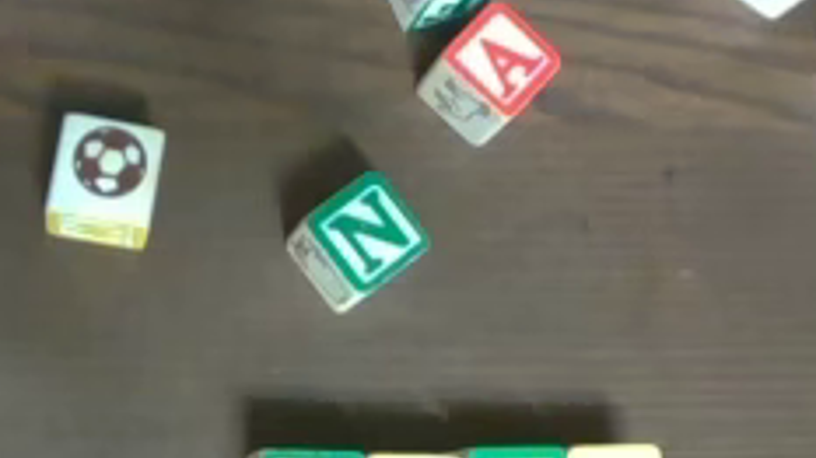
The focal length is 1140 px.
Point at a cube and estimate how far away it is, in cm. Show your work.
Position in the image: (499, 64)
Edge pixels: (444, 118), (531, 32)
Size in the image = √((531 - 444)² + (118 - 32)²) = 122 px
Physical size ≈ 3.9 cm
Depth = focal length × physical size / size in the image = 1140 × 3.9 / 122 = 36.4 cm
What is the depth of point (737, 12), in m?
0.413
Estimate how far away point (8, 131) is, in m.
0.358
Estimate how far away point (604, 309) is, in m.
0.376
